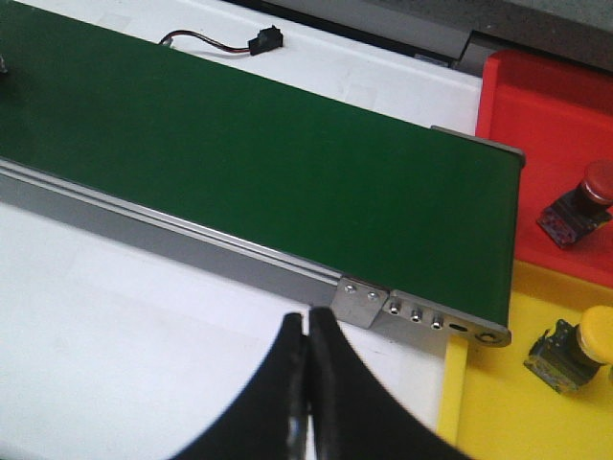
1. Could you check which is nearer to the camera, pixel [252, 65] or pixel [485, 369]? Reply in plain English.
Pixel [485, 369], by the look of it.
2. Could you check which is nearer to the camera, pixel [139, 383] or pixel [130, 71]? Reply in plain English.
Pixel [139, 383], by the look of it.
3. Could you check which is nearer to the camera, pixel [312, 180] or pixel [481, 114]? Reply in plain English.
Pixel [312, 180], by the look of it.
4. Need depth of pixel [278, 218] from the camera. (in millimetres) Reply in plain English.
Close to 328 millimeters.
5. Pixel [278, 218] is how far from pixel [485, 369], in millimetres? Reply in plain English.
Just about 191 millimeters.
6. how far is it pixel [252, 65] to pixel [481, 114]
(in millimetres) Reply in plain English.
237 millimeters
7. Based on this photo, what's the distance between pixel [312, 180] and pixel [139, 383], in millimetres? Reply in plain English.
Estimated: 187 millimeters.
